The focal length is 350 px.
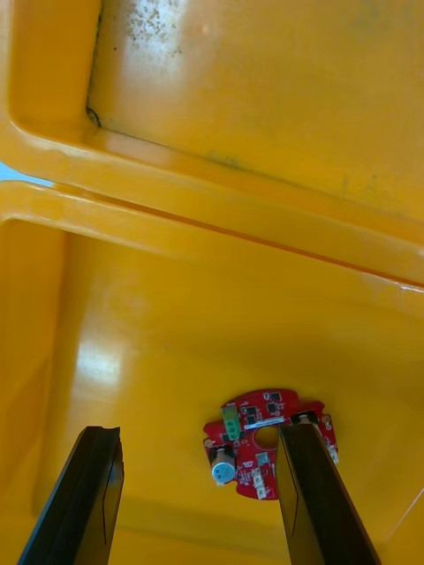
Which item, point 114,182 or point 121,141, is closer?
point 114,182

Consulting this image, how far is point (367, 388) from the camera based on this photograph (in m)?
0.239

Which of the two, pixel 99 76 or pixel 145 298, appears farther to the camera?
pixel 145 298

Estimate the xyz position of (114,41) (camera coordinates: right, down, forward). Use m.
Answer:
(-0.043, -0.112, 0.165)

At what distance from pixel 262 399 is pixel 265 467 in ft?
0.178

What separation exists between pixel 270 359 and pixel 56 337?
0.142m

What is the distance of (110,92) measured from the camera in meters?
0.173

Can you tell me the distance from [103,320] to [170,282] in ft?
0.168

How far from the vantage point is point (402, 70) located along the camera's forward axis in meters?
0.168

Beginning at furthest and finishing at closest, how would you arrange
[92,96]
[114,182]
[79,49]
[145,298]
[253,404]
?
[253,404]
[145,298]
[92,96]
[79,49]
[114,182]

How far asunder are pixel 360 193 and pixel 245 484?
0.216 meters

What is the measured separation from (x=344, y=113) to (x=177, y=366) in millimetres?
180

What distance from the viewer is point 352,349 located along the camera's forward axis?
8.95 inches

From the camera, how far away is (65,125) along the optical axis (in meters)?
0.154

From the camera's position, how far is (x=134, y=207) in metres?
0.131

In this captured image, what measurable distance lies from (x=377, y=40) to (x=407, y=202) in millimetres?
83

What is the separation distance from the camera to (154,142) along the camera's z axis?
18.2 centimetres

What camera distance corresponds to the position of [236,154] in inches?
7.23

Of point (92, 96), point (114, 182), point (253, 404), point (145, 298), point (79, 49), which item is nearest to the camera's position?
point (114, 182)

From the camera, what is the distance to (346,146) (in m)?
0.182

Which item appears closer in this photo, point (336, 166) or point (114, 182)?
point (114, 182)

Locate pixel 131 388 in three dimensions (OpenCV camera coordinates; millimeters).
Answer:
(-51, 80, 242)

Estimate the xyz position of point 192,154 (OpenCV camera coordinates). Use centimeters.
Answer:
(-0.6, -6.3, 18.3)
